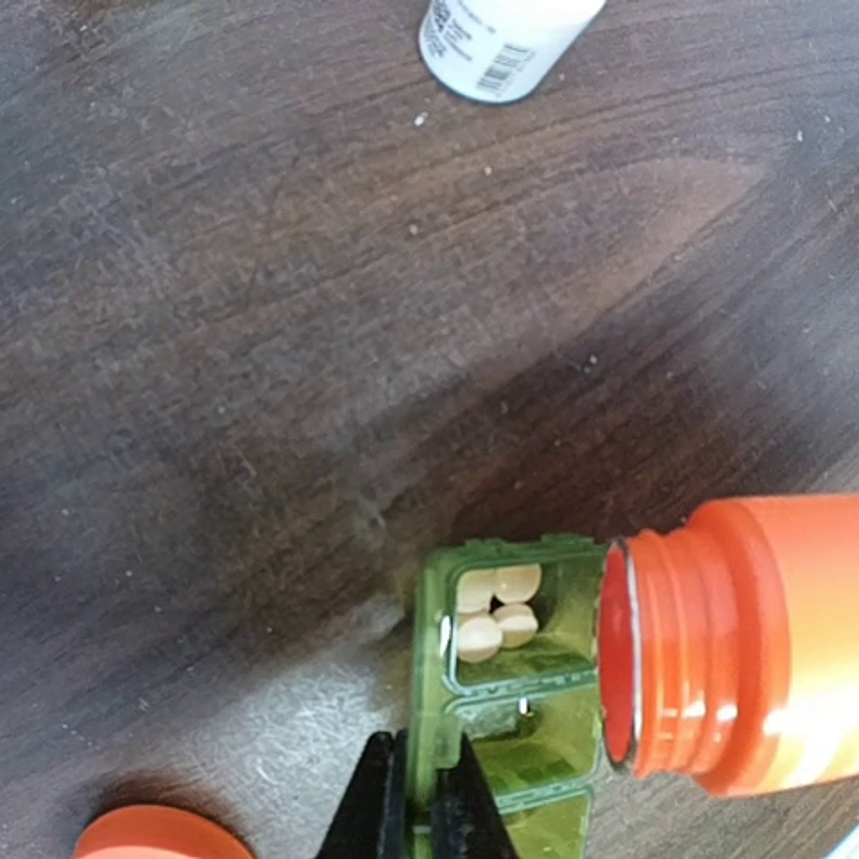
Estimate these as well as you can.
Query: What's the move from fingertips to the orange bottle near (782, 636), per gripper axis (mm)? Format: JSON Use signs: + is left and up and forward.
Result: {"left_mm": -49, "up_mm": 36, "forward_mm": -12}
